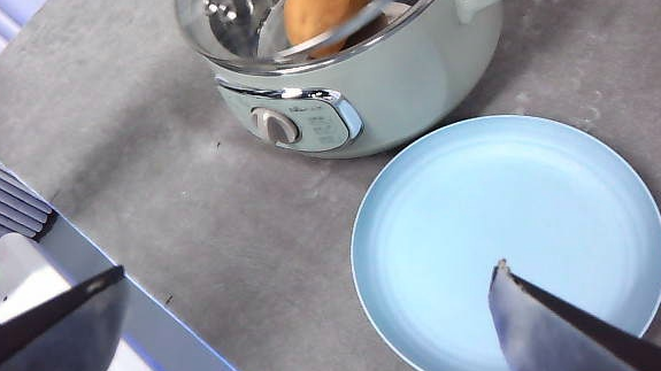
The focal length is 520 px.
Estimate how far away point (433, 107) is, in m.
0.40
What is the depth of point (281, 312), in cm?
41.5
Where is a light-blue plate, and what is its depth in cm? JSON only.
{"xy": [525, 190], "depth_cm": 38.2}
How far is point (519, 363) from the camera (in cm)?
11.8
